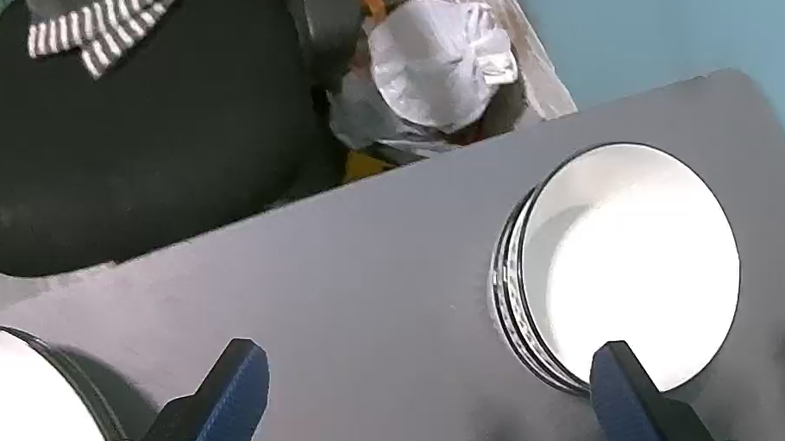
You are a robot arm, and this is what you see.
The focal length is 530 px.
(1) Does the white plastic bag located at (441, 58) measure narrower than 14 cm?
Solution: No
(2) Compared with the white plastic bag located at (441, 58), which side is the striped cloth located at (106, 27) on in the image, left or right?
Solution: left
